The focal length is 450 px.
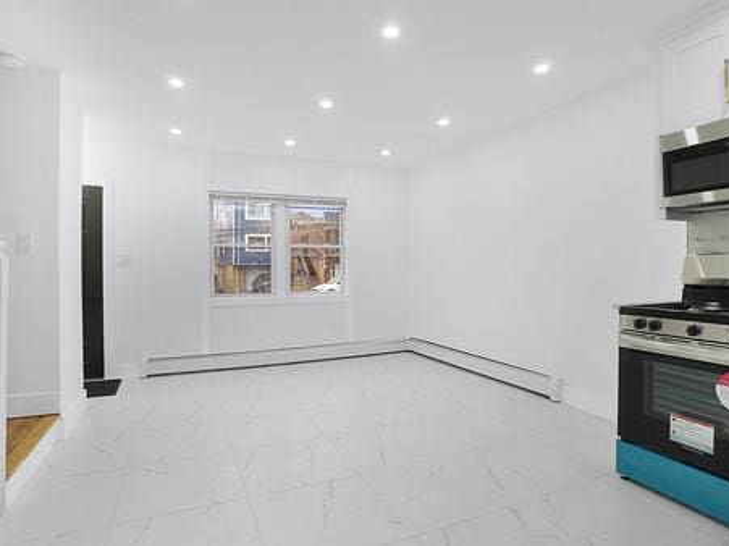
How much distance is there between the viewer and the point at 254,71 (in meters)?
3.23

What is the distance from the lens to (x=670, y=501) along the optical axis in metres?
2.23

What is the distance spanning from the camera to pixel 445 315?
5499 millimetres

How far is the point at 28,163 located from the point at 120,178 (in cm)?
179

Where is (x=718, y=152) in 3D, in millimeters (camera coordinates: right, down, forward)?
(1827, -621, 2297)

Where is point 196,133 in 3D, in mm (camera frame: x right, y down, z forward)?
(-1725, -1436, 4626)

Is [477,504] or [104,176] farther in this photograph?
[104,176]

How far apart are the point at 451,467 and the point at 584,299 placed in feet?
6.14

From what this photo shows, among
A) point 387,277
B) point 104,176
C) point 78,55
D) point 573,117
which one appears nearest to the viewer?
point 78,55

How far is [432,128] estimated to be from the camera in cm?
449

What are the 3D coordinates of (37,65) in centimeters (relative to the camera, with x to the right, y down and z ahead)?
(-227, -144, 314)

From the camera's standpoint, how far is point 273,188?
18.3ft

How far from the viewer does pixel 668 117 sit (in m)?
2.55

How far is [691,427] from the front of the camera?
2.11m

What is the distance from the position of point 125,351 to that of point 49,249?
202 cm

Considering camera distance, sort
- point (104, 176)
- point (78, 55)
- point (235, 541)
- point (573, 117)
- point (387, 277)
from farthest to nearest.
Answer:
point (387, 277), point (104, 176), point (573, 117), point (78, 55), point (235, 541)

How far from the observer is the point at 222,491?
238cm

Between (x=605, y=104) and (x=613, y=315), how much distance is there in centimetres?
163

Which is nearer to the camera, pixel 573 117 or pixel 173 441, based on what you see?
pixel 173 441

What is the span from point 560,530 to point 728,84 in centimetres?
233

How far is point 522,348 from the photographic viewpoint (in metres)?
4.27

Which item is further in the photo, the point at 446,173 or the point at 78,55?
the point at 446,173

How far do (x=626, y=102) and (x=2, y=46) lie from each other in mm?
4223
